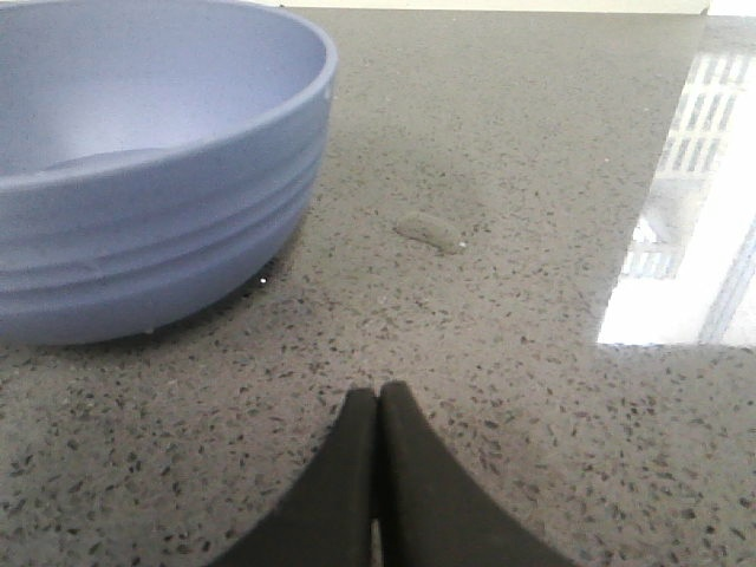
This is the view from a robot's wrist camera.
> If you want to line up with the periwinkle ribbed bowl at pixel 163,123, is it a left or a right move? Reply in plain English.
From what I can see, left.
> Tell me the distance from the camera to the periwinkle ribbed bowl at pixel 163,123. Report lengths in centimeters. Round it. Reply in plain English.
24 cm from the camera.
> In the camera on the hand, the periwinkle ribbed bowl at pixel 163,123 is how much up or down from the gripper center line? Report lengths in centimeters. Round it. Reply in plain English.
Approximately 4 cm up.
